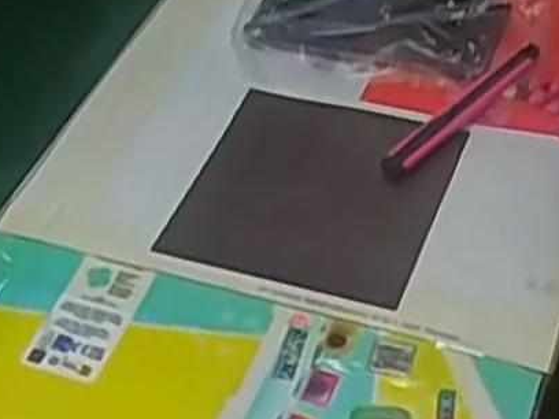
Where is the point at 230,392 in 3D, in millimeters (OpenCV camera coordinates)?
(-25, 94, 559)

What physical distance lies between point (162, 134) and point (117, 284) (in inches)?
4.63

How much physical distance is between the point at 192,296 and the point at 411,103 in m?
0.189

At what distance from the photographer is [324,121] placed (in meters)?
0.674

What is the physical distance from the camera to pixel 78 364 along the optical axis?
22.52 inches

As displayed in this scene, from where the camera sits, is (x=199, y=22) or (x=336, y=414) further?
(x=199, y=22)

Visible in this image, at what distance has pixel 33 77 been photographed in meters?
0.838

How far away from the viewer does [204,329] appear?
0.572 metres

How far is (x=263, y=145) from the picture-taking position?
2.194ft

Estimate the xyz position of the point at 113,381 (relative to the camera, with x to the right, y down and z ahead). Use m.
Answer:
(-0.086, 0.089, 0.565)

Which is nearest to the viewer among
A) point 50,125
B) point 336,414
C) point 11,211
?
point 336,414

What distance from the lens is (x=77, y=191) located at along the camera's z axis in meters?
0.652

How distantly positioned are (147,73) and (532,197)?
25.4cm

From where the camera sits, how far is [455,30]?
66.4 centimetres

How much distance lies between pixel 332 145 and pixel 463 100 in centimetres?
8.9

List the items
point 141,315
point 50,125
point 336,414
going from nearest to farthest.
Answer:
1. point 336,414
2. point 141,315
3. point 50,125

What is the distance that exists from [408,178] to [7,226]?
9.36 inches

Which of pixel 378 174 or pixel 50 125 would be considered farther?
pixel 50 125

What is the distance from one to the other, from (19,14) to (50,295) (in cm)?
32.7

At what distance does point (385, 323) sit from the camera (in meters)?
0.557

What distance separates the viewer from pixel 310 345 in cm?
55.4

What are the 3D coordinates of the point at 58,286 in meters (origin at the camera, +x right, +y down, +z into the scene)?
(-0.122, 0.043, 0.605)
